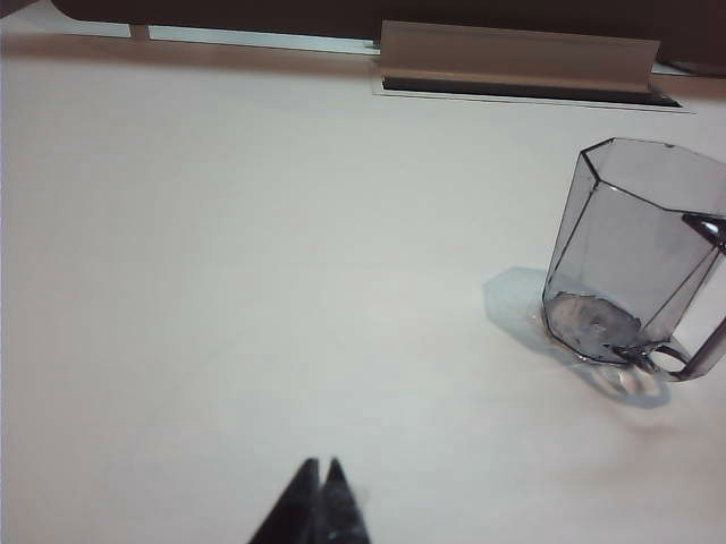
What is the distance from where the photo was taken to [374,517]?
0.209 metres

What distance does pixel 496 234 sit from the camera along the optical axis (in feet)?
1.257

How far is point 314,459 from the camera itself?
0.228 meters

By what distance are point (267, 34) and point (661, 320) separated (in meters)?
0.659

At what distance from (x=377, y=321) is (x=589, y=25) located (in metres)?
0.585

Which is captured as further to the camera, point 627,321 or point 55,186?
point 55,186

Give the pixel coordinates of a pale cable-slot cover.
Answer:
(516, 58)

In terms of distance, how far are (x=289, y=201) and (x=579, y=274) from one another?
0.733ft

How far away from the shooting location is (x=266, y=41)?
2.365 feet

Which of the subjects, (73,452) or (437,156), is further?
(437,156)

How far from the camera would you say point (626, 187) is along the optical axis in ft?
0.930

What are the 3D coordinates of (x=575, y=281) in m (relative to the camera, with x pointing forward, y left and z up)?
(0.267, -0.105, -0.004)

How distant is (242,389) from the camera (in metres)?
0.254

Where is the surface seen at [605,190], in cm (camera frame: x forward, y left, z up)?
(23.3, -10.5, 3.7)

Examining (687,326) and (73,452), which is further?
(687,326)

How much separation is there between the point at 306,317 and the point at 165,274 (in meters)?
0.095

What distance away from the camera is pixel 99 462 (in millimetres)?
219

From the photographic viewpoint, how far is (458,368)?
275 mm
